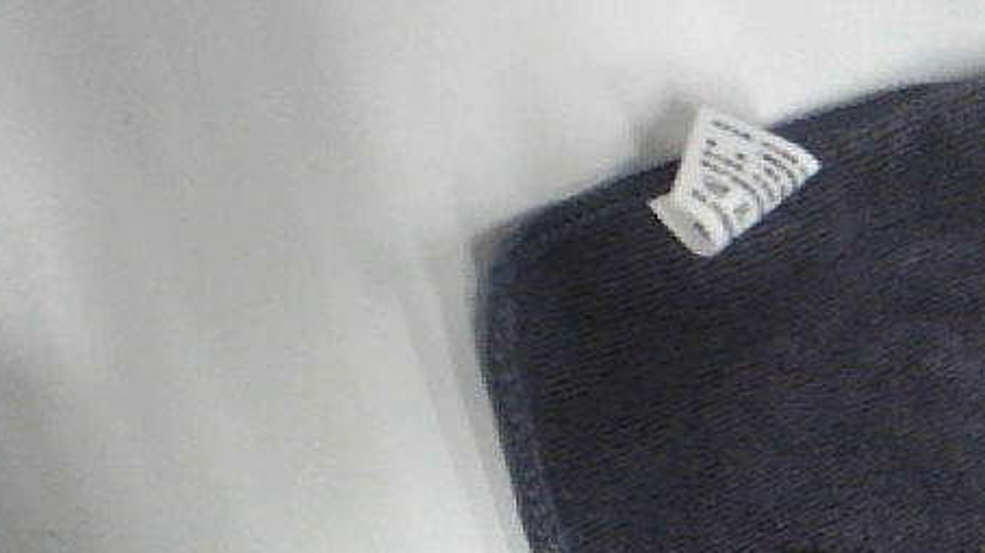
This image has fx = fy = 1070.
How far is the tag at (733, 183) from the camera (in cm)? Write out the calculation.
Real size ~ 2.3 cm
Edge pixels: (696, 255), (763, 128)
Size in pixels = sqrt((763 - 696)**2 + (255 - 128)**2) = 144 px
Depth = focal length * real size / size in pixels = 1070 * 2.3 / 144 = 17.1 cm
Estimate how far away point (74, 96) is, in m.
0.162
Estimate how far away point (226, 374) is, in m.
0.171
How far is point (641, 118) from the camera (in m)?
0.184
